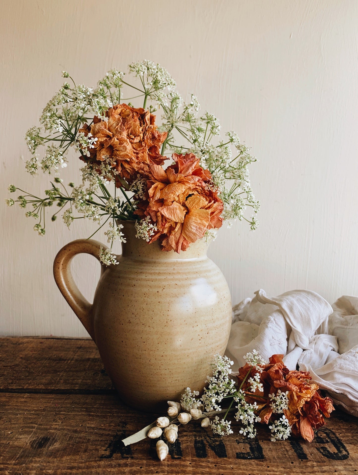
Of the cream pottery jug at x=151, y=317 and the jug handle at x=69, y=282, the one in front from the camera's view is the cream pottery jug.
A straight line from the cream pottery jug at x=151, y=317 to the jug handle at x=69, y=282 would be 14.3cm long.
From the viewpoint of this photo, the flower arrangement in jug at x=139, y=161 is 55.3cm away.
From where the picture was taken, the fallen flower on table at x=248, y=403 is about 58.2cm away.
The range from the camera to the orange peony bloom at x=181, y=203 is 54.1cm.
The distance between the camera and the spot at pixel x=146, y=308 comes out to 57.4cm.
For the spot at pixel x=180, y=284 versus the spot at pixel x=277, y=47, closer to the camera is the spot at pixel x=180, y=284.
